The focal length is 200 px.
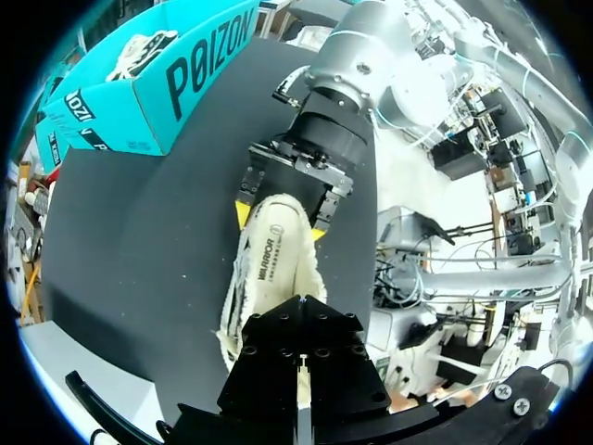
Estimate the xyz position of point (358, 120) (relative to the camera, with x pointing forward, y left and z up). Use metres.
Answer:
(0.177, -0.059, 0.111)

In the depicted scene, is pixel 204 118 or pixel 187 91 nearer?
pixel 187 91

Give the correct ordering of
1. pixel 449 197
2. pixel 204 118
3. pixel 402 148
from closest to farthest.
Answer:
pixel 204 118 → pixel 402 148 → pixel 449 197

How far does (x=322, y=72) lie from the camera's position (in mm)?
160

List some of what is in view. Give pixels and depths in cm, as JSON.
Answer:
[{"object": "shoe", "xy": [273, 264], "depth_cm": 22.0}]

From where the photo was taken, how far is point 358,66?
0.488 feet

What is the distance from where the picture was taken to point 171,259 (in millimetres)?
214

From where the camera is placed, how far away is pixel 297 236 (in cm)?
23.6

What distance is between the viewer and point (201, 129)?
255mm

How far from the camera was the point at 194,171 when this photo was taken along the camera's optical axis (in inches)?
9.56

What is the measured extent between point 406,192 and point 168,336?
1.787 meters

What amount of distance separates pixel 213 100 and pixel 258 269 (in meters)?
0.299

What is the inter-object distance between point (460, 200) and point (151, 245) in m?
3.067

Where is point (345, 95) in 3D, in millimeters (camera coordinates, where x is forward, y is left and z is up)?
(167, -46, 139)

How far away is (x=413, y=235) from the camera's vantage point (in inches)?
38.35

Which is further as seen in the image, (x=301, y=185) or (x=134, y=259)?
(x=301, y=185)

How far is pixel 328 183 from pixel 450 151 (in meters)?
2.057

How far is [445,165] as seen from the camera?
1.569m
